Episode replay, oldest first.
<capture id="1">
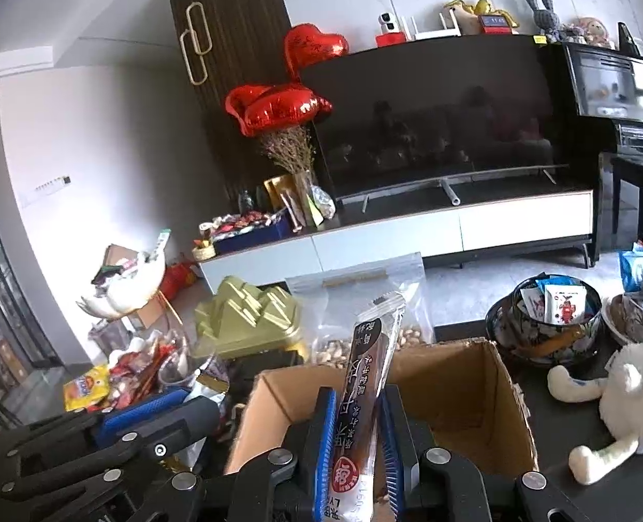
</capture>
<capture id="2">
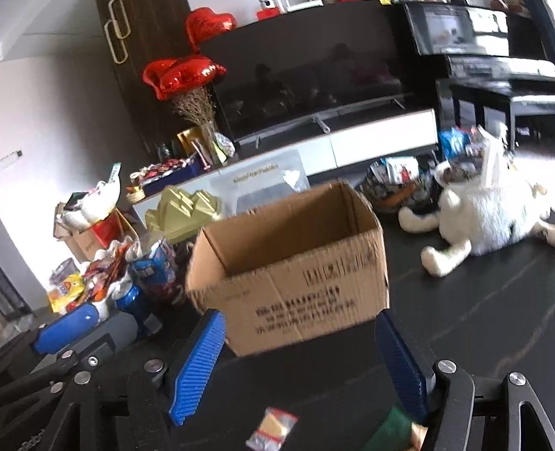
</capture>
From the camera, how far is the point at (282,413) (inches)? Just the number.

10.6

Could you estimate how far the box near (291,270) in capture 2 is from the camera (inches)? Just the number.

11.0

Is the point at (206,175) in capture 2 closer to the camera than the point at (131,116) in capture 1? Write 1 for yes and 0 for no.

1

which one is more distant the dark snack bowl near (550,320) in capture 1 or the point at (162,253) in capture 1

point at (162,253) in capture 1

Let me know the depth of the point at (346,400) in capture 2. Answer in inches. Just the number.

10.2

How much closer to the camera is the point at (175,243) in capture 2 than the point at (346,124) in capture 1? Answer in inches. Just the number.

35.0

